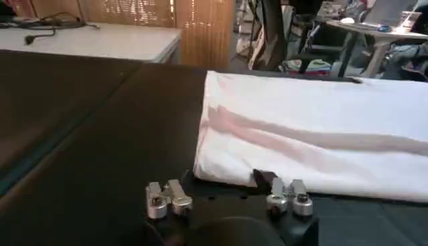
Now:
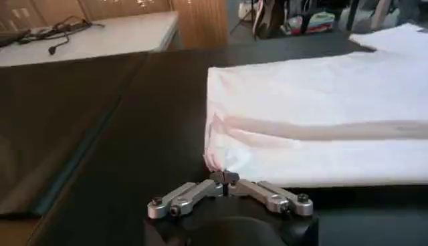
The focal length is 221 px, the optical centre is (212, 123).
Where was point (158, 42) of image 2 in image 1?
[156, 54]
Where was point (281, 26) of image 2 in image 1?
[280, 66]
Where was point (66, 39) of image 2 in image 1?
[52, 32]
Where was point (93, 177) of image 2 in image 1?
[17, 226]
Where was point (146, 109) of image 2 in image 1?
[128, 126]
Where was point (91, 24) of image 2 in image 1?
[86, 24]
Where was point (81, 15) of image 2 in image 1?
[77, 14]
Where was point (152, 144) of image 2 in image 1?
[129, 179]
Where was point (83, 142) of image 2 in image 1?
[26, 160]
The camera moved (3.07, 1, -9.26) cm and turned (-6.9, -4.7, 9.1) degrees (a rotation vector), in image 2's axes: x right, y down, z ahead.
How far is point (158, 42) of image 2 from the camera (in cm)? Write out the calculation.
In image 1: (156, 54)
Lens distortion: small
With the camera's turn undone = (156, 54) rotated by (6.9, 4.7, -9.1) degrees = (160, 34)
Disparity in y = 34 − 42 = -8 px, too small to triangulate
Depth by eye ≈ 72.3 cm
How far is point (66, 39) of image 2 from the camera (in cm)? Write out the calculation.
In image 1: (52, 32)
Lens distortion: small
With the camera's turn undone = (52, 32) rotated by (6.9, 4.7, -9.1) degrees = (57, 31)
Disparity in x = 57 − 66 = -9 px, too small to triangulate
Depth by eye ≈ 92.5 cm
